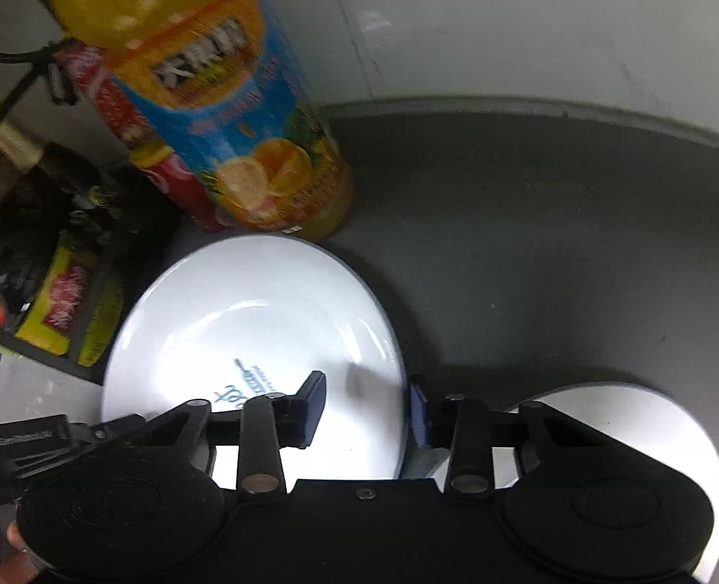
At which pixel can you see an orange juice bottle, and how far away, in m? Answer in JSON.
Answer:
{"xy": [241, 137], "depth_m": 0.145}

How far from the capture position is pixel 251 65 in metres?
0.121

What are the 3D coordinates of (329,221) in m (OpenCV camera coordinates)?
(-0.019, -0.044, 0.218)

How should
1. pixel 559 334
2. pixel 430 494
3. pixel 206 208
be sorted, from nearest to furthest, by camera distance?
1. pixel 430 494
2. pixel 559 334
3. pixel 206 208

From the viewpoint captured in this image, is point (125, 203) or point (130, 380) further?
point (125, 203)

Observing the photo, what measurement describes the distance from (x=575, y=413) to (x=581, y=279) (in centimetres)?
8.1

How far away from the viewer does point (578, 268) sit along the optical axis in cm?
17.5

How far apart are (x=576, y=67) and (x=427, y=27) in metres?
0.088

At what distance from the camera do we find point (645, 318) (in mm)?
152

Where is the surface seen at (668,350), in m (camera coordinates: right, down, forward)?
(0.170, 0.032, 0.140)

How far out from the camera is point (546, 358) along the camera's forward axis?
0.164 metres

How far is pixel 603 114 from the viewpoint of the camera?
0.519ft

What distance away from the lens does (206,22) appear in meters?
0.096

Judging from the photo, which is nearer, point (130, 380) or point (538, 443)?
point (538, 443)

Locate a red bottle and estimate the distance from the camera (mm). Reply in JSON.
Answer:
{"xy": [131, 122], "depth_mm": 167}

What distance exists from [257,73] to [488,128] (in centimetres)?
13.9

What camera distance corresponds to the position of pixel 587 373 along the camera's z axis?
153 millimetres

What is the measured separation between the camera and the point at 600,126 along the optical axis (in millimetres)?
161

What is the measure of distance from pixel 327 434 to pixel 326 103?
0.206 m
